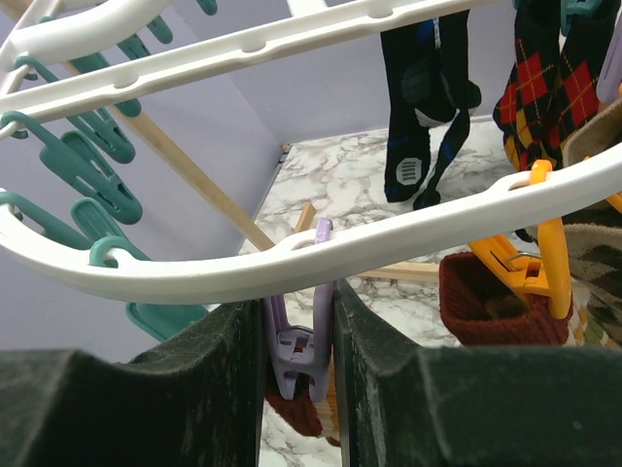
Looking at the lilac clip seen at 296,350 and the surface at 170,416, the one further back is the lilac clip seen at 296,350.
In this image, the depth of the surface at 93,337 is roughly 62.4cm.
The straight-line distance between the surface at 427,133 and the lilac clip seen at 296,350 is 49.4cm.
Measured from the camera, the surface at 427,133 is 55.6cm away.
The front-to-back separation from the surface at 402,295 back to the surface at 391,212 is 9.9cm.
